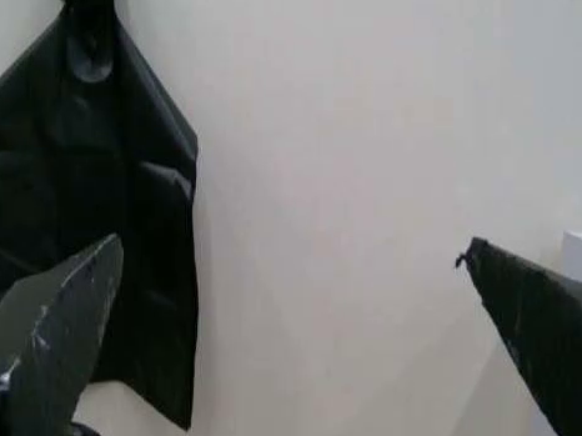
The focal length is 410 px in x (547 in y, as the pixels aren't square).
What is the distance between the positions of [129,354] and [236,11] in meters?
0.343

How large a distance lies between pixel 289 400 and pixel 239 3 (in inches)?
15.16

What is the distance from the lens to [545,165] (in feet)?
1.777

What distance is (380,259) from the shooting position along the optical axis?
533mm

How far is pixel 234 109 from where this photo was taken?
0.484m

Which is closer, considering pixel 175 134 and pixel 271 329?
pixel 175 134

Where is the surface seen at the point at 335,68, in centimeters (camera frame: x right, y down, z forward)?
(5.2, -13.3, 49.2)

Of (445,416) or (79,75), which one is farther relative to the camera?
(445,416)

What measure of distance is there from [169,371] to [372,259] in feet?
0.903

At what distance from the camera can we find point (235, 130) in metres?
0.488

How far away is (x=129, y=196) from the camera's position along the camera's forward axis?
46.7cm

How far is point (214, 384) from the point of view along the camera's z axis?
535 millimetres

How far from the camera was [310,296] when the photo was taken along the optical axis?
1.738ft

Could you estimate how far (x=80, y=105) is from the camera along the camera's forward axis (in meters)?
0.448

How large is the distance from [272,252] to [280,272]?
22 mm

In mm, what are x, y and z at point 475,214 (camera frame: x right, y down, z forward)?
(233, -3, 539)

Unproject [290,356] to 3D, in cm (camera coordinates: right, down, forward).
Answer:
(-0.1, 13.9, 53.9)

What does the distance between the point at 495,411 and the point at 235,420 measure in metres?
0.363

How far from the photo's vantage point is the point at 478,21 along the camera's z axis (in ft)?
1.660

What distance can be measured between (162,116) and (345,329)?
1.006 feet

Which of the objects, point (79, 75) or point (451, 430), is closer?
point (79, 75)
